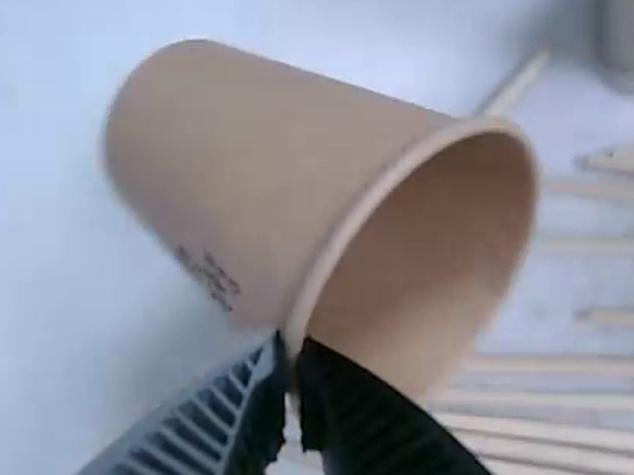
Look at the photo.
* **farther object (the spot at pixel (363, 145) | the spot at pixel (480, 372)):** The spot at pixel (480, 372).
* **farther object (the spot at pixel (202, 94) | the spot at pixel (260, 421)):** The spot at pixel (202, 94).
* **farther object (the spot at pixel (408, 469) | the spot at pixel (591, 93)):** The spot at pixel (591, 93).
